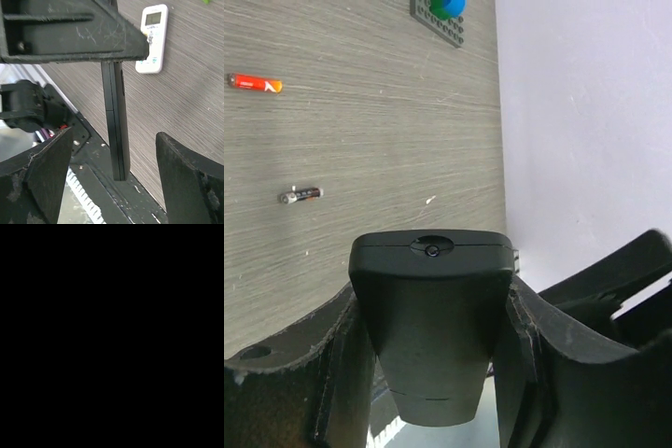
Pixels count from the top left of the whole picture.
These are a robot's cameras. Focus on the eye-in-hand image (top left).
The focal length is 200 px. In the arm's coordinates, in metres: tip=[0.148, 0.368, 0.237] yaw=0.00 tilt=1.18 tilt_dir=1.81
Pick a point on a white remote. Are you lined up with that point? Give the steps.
White remote: pixel (153, 39)
Going straight down, the gripper lands at: (113, 135)
Gap right in the image ≈ -0.031 m (measured in the arm's xy plane; from this camera angle, the point appears right of the landing spot)
Gap up in the image ≈ 0.199 m
Image right, in the arm's axes = (cos(yaw), sin(yaw)) = (cos(0.00), sin(0.00)) = (1.000, 0.000)
Image up, in the arm's axes = (-sin(yaw), cos(yaw)) = (0.000, 1.000)
Move = gap right · image right + gap up · image up = -0.031 · (1.000, 0.000) + 0.199 · (0.000, 1.000) = (-0.031, 0.199) m
New position = tip + move = (0.148, 0.368) + (-0.031, 0.199) = (0.117, 0.567) m
Length of the move = √((-0.031)² + 0.199²) = 0.201 m
Lined up (within 0.02 m)? 0.201 ≥ 0.02, so no
